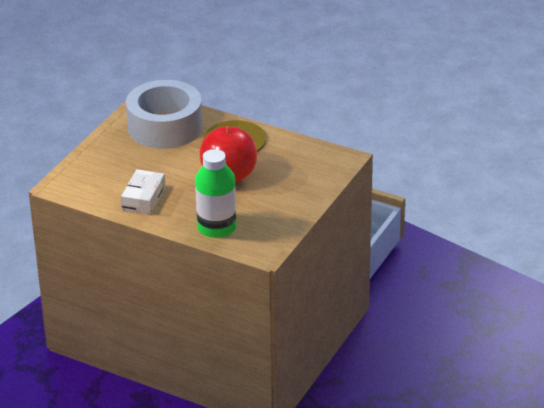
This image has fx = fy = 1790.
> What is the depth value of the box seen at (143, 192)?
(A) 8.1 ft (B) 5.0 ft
(A) 8.1 ft
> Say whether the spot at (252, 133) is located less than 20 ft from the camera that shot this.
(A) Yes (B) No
(A) Yes
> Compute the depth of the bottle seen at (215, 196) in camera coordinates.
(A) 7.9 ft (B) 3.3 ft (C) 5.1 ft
(A) 7.9 ft
